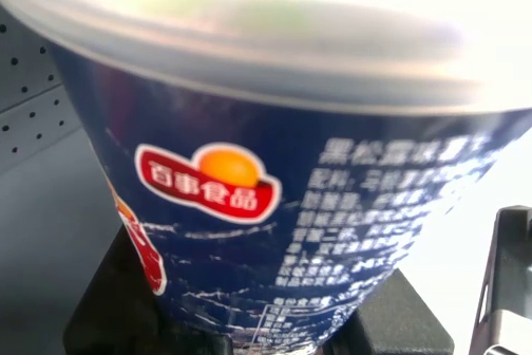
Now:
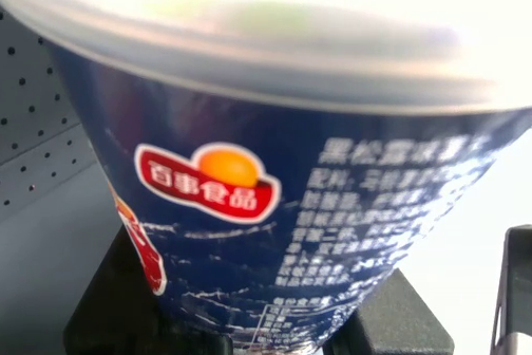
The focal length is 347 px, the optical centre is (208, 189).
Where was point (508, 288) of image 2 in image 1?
[496, 267]
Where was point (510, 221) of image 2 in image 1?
[502, 201]
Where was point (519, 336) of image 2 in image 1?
[504, 314]
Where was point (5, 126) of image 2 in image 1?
out of view
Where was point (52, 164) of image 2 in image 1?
[37, 125]
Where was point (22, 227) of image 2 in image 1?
[5, 192]
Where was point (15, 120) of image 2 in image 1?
out of view
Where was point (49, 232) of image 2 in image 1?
[34, 199]
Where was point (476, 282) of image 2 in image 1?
[465, 260]
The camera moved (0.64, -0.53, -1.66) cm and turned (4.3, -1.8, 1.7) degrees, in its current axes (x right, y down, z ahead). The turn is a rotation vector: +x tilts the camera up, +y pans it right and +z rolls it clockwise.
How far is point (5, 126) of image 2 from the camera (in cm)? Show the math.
Same point in image 1: out of view, so can't triangulate
Depth by eye ≈ 27.3 cm
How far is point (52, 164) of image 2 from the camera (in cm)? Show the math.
Same point in image 1: (37, 125)
Lens distortion: small
Corrected for the turn = (37, 125) rotated by (-4.3, 1.8, -1.7) degrees = (51, 157)
Parallax in y = 157 - 164 = -7 px, too small to triangulate
Depth by eye ≈ 32.9 cm
